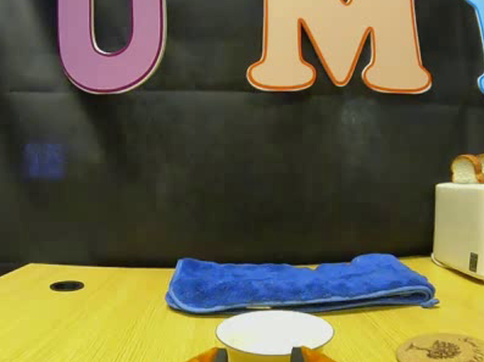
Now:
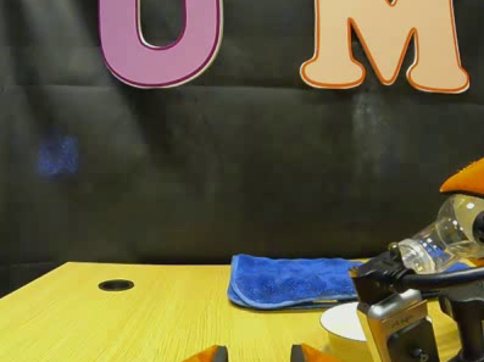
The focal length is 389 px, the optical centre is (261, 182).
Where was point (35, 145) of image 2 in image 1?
out of view
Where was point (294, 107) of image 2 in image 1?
[244, 111]
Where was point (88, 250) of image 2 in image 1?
[48, 252]
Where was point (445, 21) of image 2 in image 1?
[405, 19]
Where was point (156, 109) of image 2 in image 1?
[110, 114]
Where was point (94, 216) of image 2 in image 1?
[53, 219]
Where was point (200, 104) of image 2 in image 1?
[150, 108]
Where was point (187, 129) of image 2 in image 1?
[138, 134]
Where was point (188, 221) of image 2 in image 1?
[141, 224]
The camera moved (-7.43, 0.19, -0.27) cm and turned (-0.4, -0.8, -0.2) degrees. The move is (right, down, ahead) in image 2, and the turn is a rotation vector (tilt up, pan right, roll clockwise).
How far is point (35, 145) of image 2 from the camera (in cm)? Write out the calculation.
Match in image 1: out of view, so can't triangulate
Depth by eye ≈ 60.5 cm
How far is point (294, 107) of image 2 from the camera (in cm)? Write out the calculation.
Match in image 1: (244, 111)
Lens distortion: too large to triangulate
Depth by eye ≈ 62.9 cm
